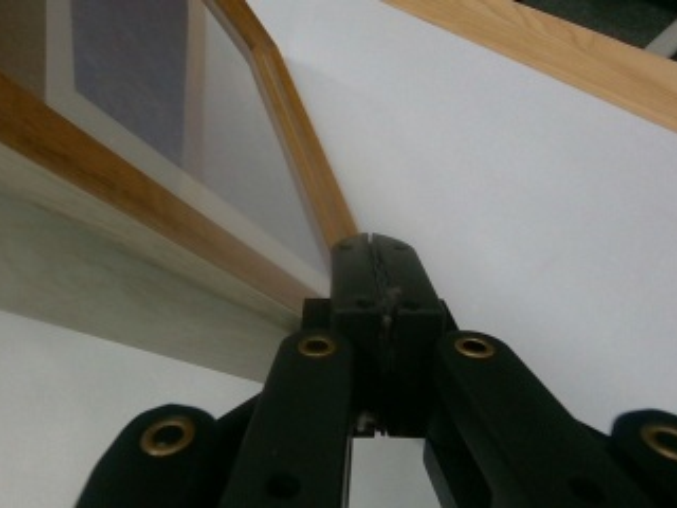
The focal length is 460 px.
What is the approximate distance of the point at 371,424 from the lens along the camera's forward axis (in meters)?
0.085

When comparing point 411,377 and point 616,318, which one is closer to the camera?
point 411,377

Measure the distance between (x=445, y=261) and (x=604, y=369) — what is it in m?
0.081

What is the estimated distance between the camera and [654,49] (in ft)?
4.241

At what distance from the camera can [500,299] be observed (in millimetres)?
215

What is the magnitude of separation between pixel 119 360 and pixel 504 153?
22.9cm

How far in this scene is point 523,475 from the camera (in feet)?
0.163

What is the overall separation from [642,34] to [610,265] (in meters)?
1.533

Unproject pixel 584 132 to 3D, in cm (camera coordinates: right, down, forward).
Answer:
(14.5, -7.1, 27.4)

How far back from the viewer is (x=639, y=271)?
22.2 cm

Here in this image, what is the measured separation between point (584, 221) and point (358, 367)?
7.93 inches

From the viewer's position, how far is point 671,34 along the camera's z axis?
4.322ft

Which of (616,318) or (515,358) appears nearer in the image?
(515,358)

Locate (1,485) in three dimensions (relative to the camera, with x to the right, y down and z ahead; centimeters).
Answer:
(-13.2, 9.1, 17.4)

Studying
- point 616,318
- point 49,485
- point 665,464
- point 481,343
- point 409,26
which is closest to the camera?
point 665,464

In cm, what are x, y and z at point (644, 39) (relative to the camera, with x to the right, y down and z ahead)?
(89.6, -63.1, 137.0)

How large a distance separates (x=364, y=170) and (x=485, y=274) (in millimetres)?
88

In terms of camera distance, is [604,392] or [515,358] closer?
[515,358]

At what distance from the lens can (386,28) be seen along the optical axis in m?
0.337

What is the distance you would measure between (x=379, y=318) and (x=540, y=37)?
1.189ft

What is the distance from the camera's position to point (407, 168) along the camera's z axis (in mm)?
261

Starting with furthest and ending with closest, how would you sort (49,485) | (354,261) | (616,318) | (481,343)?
(616,318), (49,485), (354,261), (481,343)

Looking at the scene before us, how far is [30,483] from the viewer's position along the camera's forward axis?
0.174 metres
